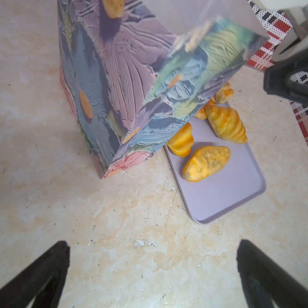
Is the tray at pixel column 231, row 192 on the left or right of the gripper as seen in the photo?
right
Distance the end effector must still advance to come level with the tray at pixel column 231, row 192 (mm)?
271
